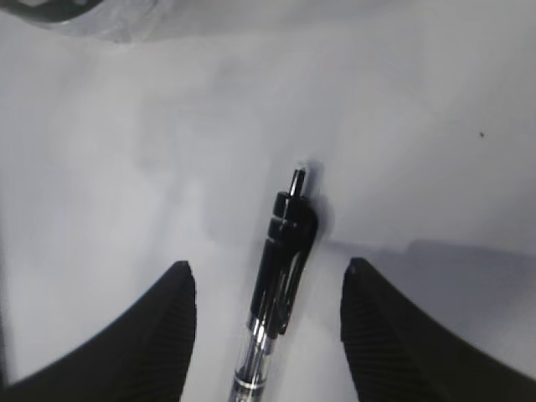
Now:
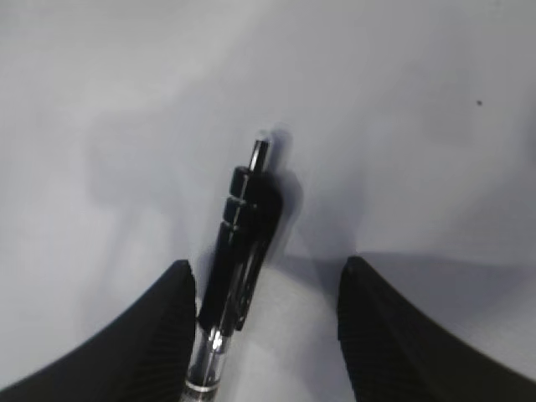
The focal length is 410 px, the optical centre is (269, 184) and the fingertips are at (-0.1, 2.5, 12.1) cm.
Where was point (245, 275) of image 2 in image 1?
[287, 283]
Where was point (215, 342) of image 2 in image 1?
[263, 343]
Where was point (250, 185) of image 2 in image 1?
[290, 207]
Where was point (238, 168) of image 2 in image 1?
[280, 193]
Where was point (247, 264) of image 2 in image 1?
[289, 272]
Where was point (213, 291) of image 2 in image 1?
[260, 297]
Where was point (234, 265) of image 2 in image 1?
[278, 275]
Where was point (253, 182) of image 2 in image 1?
[292, 204]
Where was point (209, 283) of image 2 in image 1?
[258, 290]
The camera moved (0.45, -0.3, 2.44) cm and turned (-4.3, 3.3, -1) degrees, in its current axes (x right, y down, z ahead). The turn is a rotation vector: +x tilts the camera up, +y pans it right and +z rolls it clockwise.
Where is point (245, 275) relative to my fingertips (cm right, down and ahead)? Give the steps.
In image 1: (287, 283)
Lens distortion: small
With the camera's turn undone = (287, 283) rotated by (4.3, -3.3, 1) degrees = (262, 251)
Parallax in y = 251 - 275 = -24 px
Pixels from centre = 251 - 184 = 67 px
Depth = (focal length * move down - pixels from centre * move ahead) / parallax = (410 * (-0.3) - 67 * 2.44) / (-24) = (-123 - 163.48) / (-24) = -286.48 / (-24) = 11.9 cm
Right of the camera = (x - centre x) * depth / focal length = (245 - 269) * 11.9 / 410 = -0.7 cm
Down from the camera = (y - centre y) * depth / focal length = (275 - 184) * 11.9 / 410 = 2.6 cm
From the fingertips = (right, down, depth) - fingertips = (-0.7, 2.6, 11.9) - (-0.1, 2.5, 12.1) = (-0.6, 0.1, -0.2) cm
Is that point where the fingertips would close? yes
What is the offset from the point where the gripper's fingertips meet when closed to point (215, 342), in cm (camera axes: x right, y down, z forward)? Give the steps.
In image 1: (263, 343)
Lens distortion: small
With the camera's turn undone = (263, 343) rotated by (4.3, -3.3, 1) degrees = (237, 309)
Parallax in y = 309 - 342 = -33 px
Pixels from centre = 309 - 184 = 125 px
Depth = (focal length * move down - pixels from centre * move ahead) / parallax = (410 * (-0.3) - 125 * 2.44) / (-33) = (-123 - 305) / (-33) = -428 / (-33) = 13.0 cm
Right of the camera = (x - centre x) * depth / focal length = (215 - 269) * 13.0 / 410 = -1.7 cm
Down from the camera = (y - centre y) * depth / focal length = (342 - 184) * 13.0 / 410 = 5.0 cm
From the fingertips = (right, down, depth) - fingertips = (-1.7, 5.0, 13.0) - (-0.1, 2.5, 12.1) = (-1.6, 2.5, 0.9) cm
Is that point where the fingertips would close? no
